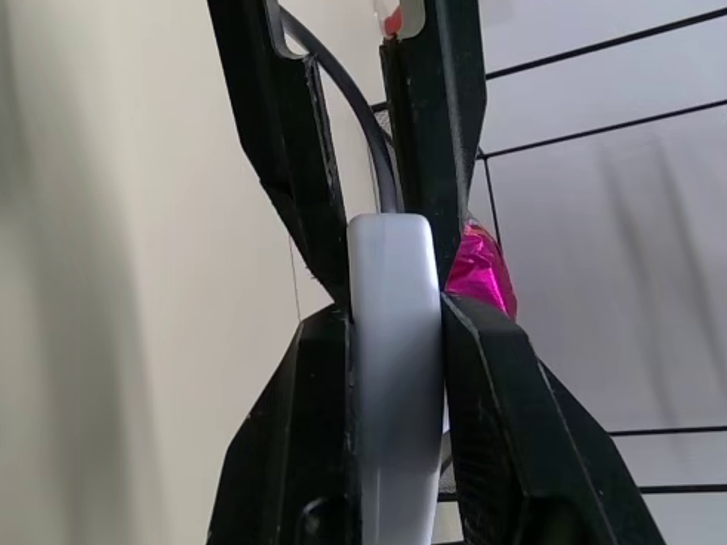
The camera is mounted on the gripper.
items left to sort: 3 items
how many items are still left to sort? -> 3 items
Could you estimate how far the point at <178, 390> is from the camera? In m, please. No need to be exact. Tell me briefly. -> Looks like 0.21 m.
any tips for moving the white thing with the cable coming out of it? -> go gently, don't tug the cable
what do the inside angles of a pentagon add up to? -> they add up to 540 degrees.
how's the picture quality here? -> it's fairly well lit but a bit soft and grainy.
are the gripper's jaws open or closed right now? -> closed around a white object
